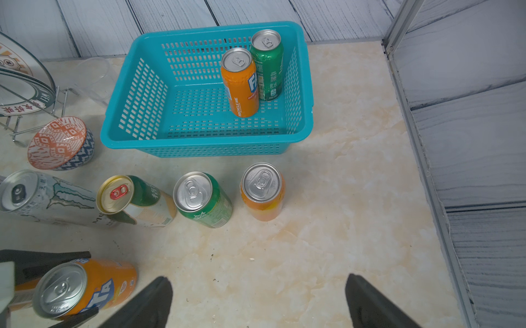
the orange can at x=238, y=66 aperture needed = 61 mm
